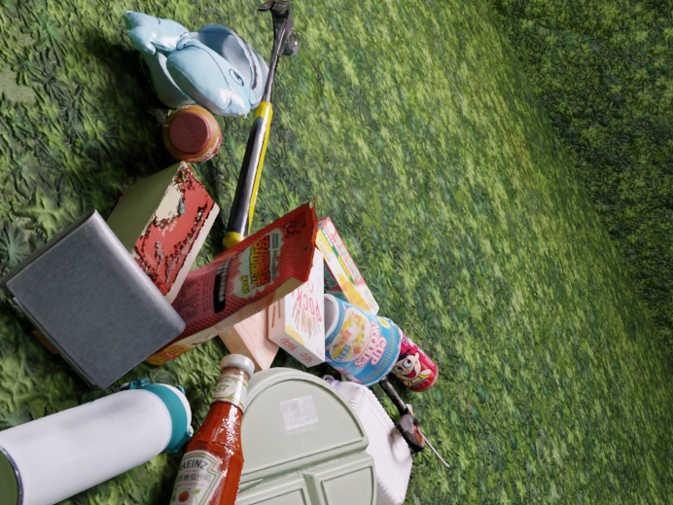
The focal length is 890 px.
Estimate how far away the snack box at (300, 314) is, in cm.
105.8
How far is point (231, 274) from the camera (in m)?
0.783
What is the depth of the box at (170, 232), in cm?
84.2
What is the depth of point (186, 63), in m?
0.940
